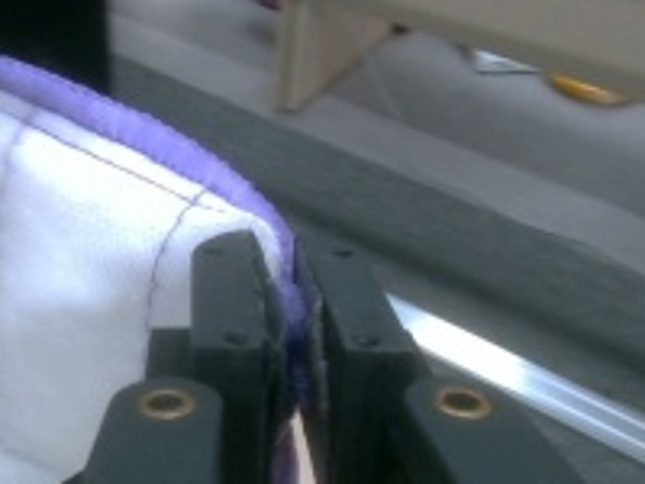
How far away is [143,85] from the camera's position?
1864 mm

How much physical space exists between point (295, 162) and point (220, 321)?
1.623 m

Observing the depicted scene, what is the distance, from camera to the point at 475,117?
74.97 inches

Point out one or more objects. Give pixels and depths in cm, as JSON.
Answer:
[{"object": "cloth", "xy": [43, 279], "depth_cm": 11.7}]

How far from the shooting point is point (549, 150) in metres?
1.838

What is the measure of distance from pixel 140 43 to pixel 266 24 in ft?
1.295

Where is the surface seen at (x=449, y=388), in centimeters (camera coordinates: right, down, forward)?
(1.2, 1.5, 7.3)

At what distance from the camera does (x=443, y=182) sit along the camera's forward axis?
169.8 centimetres

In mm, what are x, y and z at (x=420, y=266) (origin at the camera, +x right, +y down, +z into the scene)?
(195, 50, 1496)

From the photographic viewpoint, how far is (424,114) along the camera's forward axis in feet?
6.191

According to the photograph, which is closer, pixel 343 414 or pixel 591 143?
pixel 343 414

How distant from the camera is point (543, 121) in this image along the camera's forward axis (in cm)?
193.0

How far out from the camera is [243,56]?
2009mm

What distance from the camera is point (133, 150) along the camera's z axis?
11.2 centimetres

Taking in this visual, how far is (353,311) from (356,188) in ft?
5.139

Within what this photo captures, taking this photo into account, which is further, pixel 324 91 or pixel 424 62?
pixel 424 62

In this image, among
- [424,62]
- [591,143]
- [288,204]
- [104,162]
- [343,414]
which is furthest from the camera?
[424,62]

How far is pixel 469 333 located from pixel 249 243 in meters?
1.313
